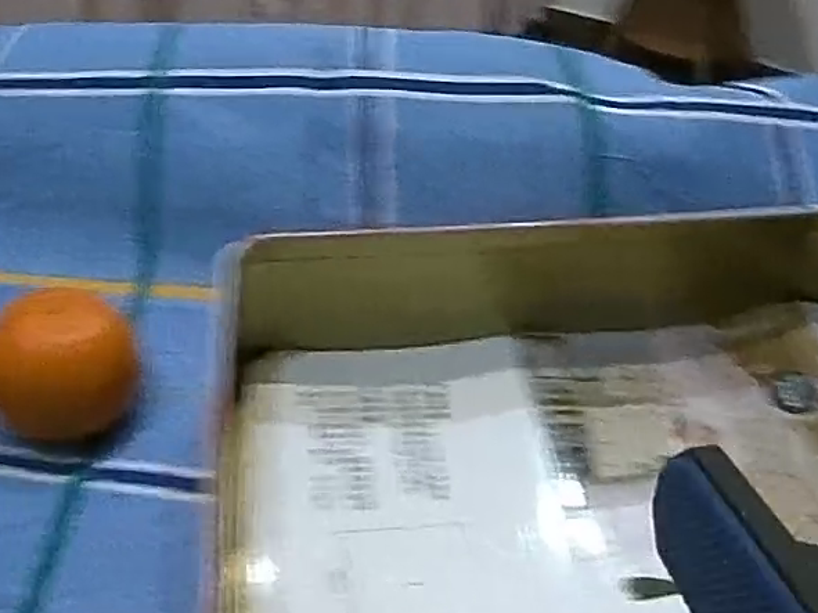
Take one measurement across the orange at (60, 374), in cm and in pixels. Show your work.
Physical size ≈ 4.3 cm
Edge pixels: (60, 288), (60, 442)
Size in pixels = 442 − 288 = 154 px
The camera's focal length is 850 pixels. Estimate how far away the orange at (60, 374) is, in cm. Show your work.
Distance = focal length × physical size ÷ size in pixels = 850 × 4.3 ÷ 154 = 23.7 cm
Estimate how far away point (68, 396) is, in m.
0.218
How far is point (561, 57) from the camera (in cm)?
31.0
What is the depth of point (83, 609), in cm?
18.1
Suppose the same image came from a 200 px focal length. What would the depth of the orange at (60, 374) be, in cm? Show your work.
Distance = focal length × physical size ÷ size in pixels = 200 × 4.3 ÷ 154 = 5.6 cm
